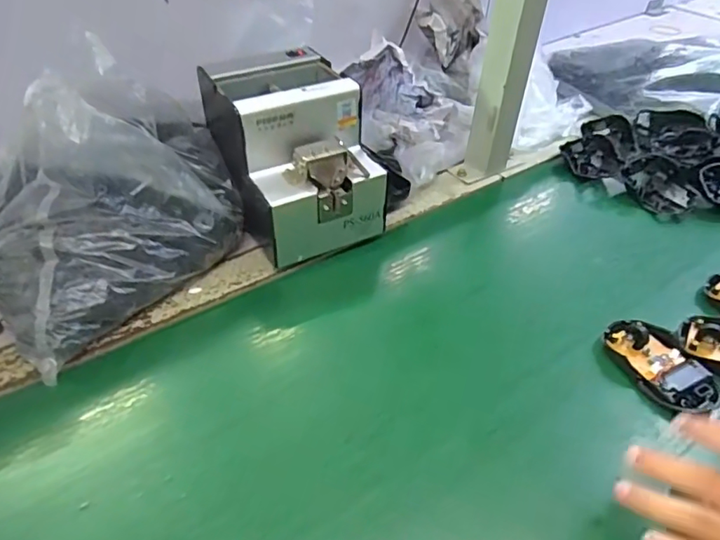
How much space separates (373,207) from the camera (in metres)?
0.54

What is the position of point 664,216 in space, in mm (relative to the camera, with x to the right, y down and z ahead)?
(351, -62, 621)

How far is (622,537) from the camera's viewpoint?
34.2 cm

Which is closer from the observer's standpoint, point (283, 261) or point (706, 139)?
point (283, 261)

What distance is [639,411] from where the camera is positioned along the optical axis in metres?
0.41

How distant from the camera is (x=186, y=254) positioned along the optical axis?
49.0cm

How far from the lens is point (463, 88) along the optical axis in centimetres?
78.0

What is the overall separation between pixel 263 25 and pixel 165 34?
0.12 meters

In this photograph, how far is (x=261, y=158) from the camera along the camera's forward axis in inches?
19.65

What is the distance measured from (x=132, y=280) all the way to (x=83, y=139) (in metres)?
0.12

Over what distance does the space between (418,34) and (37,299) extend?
639 mm

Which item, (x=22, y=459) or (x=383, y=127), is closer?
(x=22, y=459)

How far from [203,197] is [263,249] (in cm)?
8.6

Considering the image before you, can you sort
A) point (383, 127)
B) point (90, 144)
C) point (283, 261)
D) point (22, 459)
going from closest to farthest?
1. point (22, 459)
2. point (90, 144)
3. point (283, 261)
4. point (383, 127)

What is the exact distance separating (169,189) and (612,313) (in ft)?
1.40

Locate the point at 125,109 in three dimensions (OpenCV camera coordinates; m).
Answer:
(-0.213, -0.145, 0.476)

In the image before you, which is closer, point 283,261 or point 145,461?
point 145,461

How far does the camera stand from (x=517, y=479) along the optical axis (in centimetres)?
37.7

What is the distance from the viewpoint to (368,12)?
74.5 centimetres

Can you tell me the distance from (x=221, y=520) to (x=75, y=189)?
0.939 feet

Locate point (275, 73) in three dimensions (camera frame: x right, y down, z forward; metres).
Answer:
(-0.087, -0.202, 0.542)

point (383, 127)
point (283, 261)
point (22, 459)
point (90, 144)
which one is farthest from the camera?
point (383, 127)

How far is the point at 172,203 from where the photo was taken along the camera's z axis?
47.9 centimetres
